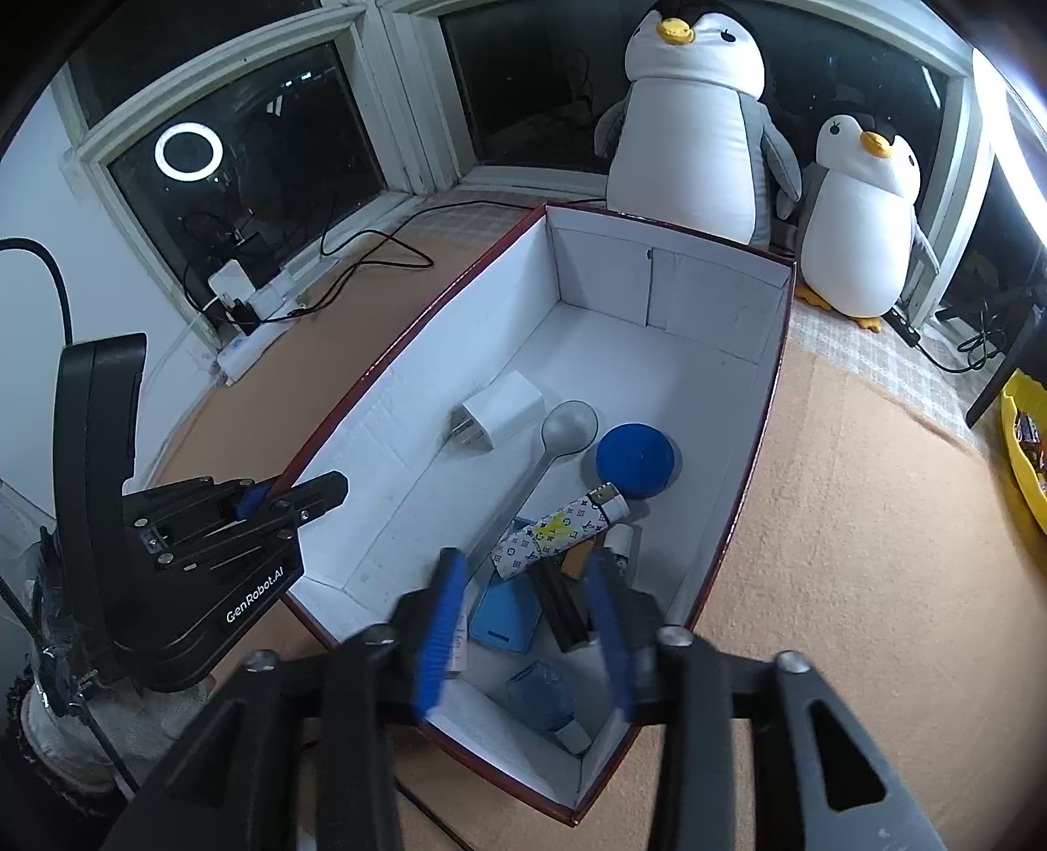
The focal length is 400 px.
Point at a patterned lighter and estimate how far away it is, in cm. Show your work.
Pixel: (560, 530)
Endpoints: (494, 566), (622, 497)
Span in pixels = √((622 - 494)² + (566 - 497)²) = 145 px
True span ≈ 8.2 cm
Distance from the camera = focal length · true span / span in pixels = 400 · 8.2 / 145 = 22.6 cm
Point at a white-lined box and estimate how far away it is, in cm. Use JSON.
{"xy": [661, 288], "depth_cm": 28.0}
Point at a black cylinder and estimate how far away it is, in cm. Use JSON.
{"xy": [558, 605], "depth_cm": 20.6}
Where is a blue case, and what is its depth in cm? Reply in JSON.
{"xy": [508, 612], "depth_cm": 21.9}
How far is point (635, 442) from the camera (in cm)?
25.2
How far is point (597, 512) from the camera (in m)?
0.22
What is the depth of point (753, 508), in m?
0.23
